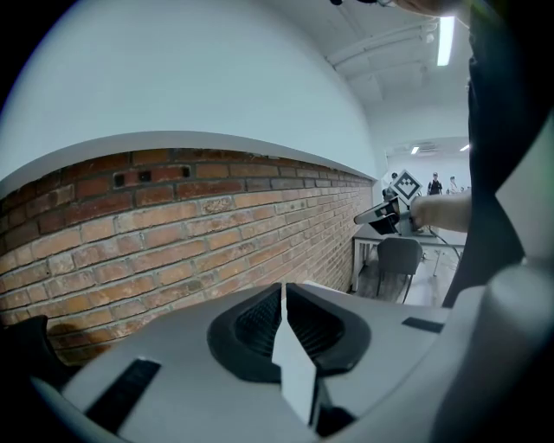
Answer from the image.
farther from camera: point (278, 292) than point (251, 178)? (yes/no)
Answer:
no
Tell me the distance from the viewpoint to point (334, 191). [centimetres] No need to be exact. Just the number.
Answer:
100
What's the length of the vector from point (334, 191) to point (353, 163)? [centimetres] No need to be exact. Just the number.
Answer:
30
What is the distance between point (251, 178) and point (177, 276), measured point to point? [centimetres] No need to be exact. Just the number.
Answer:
43
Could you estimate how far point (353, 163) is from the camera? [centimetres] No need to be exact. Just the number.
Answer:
96
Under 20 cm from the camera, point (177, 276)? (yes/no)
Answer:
no
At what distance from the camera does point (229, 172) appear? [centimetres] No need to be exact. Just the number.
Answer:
43
